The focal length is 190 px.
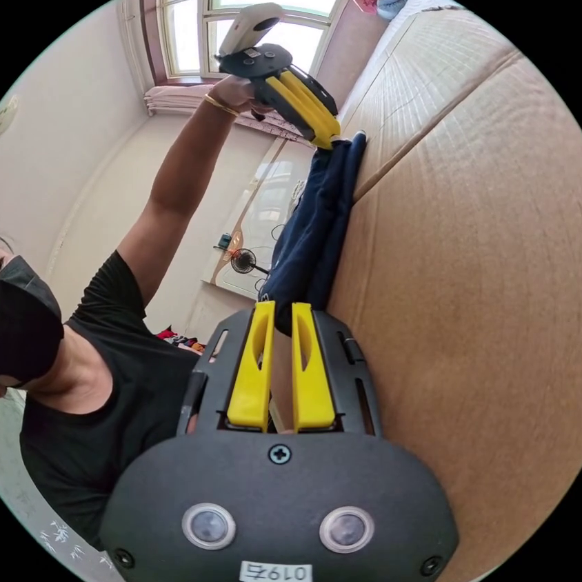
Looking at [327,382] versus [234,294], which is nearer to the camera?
[327,382]

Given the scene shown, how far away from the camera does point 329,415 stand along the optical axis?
58 mm

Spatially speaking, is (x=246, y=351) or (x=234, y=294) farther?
(x=234, y=294)

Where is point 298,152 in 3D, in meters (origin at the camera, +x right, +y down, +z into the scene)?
(0.108, -1.534, 1.852)

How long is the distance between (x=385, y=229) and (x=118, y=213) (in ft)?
7.726

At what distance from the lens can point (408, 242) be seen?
8.8cm

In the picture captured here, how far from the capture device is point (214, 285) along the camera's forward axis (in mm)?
1498

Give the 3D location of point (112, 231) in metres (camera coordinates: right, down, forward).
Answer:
(-1.773, -0.642, 1.368)

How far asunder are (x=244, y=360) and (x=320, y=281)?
120mm

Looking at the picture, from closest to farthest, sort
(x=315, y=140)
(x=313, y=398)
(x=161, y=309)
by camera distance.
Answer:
(x=313, y=398) → (x=315, y=140) → (x=161, y=309)

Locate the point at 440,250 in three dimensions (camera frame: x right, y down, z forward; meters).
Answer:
(0.062, -0.017, 0.066)

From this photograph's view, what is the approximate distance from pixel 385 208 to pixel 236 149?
235.6 centimetres

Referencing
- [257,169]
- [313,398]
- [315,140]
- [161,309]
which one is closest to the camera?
[313,398]

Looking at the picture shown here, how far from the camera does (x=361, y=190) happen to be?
0.173m

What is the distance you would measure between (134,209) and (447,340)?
7.523ft

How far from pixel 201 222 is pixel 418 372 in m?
1.912

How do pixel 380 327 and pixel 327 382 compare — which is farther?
pixel 380 327

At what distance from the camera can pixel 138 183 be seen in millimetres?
1475

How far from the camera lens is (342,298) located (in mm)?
148

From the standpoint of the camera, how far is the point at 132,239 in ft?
0.743

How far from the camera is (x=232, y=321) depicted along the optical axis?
0.314ft

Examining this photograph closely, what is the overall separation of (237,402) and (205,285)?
1644 millimetres

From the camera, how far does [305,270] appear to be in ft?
0.600
